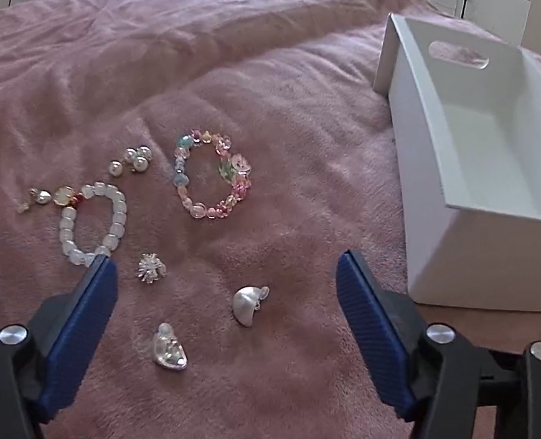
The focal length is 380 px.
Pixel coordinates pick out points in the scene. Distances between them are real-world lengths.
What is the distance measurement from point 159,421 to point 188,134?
0.234 m

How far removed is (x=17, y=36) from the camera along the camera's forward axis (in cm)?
55.6

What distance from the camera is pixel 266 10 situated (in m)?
0.490

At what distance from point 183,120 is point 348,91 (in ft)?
0.613

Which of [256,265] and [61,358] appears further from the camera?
[256,265]

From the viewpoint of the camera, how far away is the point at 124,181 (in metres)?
0.286

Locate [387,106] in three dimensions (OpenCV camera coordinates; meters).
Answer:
(0.136, -0.124, 0.409)

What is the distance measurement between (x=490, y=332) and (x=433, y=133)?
0.144 meters

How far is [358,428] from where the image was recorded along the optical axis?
7.45 inches

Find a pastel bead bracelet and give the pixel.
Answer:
(213,175)

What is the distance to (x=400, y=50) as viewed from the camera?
35.6 cm

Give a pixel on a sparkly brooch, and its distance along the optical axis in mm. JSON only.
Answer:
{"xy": [150, 267], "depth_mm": 242}

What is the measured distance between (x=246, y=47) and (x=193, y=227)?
28.4 cm

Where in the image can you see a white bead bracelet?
[95,225]

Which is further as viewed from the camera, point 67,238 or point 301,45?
point 301,45

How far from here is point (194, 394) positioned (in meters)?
0.198

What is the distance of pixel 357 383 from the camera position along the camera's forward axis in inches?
8.16

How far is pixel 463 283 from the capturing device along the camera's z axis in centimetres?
22.1

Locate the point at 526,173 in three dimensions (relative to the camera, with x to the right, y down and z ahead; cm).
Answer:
(27.3, -3.6, 33.8)

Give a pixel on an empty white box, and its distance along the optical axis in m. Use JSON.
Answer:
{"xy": [508, 171], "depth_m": 0.347}
